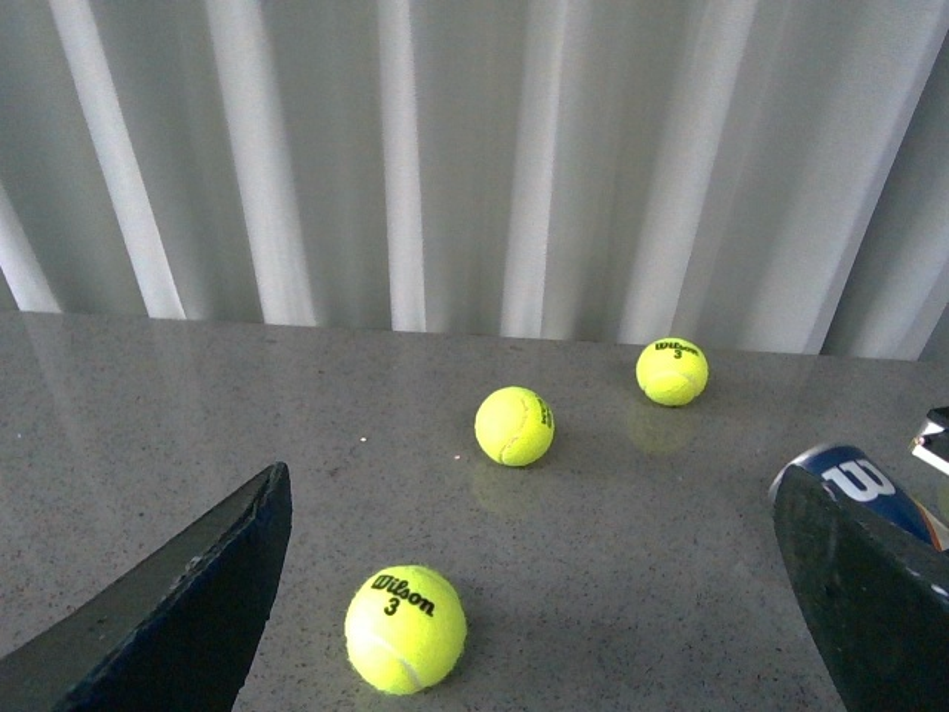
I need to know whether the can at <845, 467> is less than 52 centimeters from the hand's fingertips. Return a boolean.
True

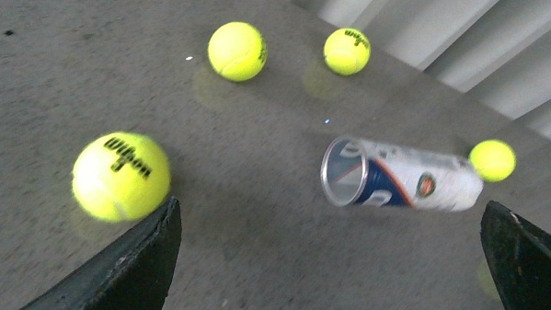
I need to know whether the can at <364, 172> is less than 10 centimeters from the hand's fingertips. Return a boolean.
False

